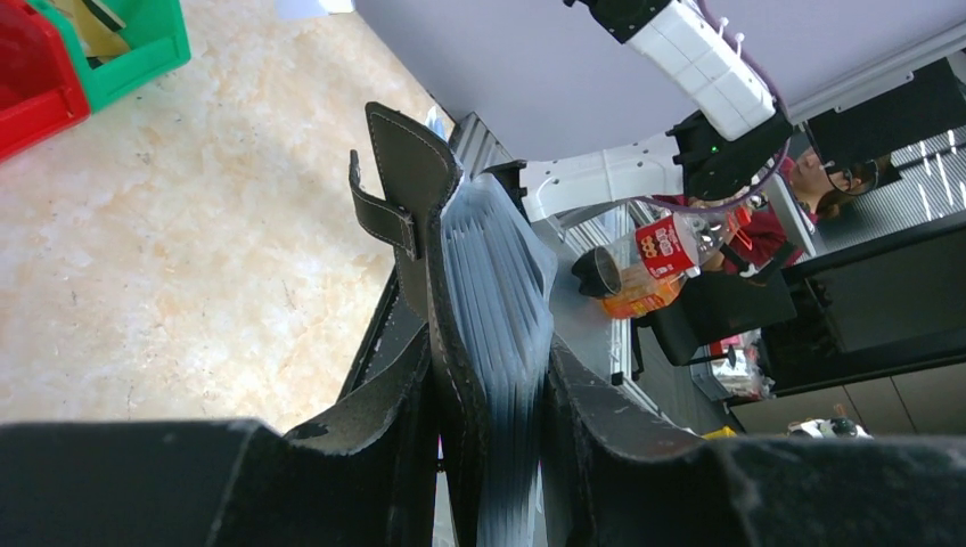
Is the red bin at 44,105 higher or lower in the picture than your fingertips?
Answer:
Higher.
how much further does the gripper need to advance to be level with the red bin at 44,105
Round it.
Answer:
23 cm.
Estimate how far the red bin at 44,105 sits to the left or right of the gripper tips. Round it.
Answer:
32 cm left.
